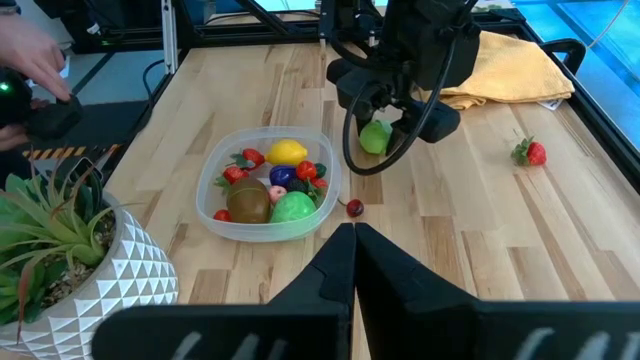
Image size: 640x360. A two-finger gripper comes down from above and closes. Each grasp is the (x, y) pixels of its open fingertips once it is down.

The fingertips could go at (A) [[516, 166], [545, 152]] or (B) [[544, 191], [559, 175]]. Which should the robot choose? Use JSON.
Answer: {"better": "A", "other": "misses"}

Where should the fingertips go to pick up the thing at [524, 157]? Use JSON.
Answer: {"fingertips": [[505, 140], [549, 176]]}

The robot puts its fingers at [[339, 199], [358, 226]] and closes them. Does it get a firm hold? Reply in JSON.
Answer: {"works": false, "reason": "slips"}

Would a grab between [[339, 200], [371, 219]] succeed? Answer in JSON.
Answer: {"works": false, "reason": "blocked"}

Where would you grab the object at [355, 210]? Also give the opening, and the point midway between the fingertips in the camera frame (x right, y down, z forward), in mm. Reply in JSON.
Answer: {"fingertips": [[348, 199], [361, 221]], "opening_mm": 37, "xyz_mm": [36, 36, 408]}

